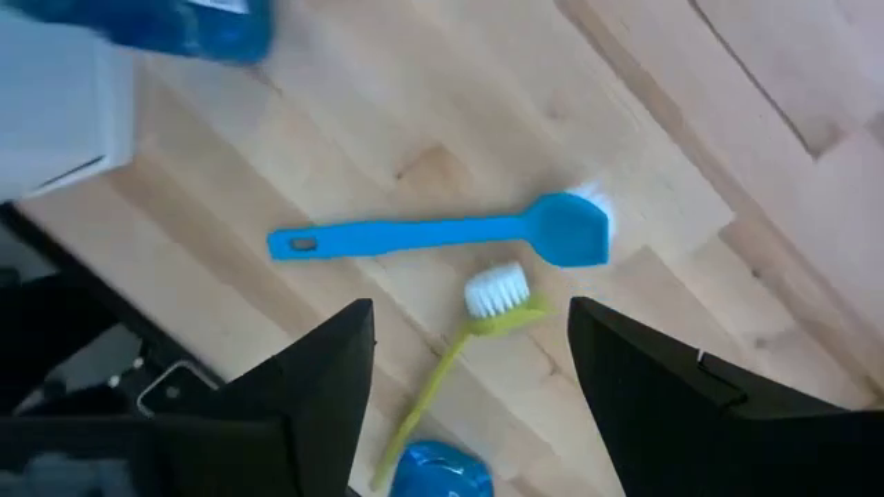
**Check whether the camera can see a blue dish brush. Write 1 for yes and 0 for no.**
1

